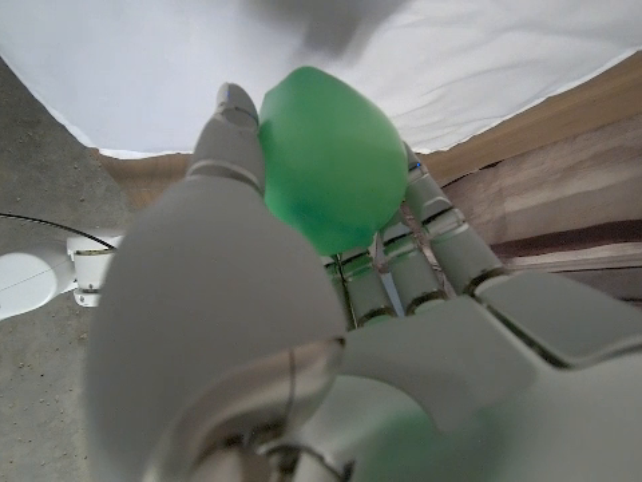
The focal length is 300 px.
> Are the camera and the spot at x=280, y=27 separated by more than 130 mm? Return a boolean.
true
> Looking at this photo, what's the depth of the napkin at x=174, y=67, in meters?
0.228 m
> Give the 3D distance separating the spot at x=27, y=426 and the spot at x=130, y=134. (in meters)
0.694 m
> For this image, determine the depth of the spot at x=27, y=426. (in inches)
25.0 in
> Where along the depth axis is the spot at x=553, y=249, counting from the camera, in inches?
22.2 in
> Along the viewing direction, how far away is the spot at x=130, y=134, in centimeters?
32.7 cm
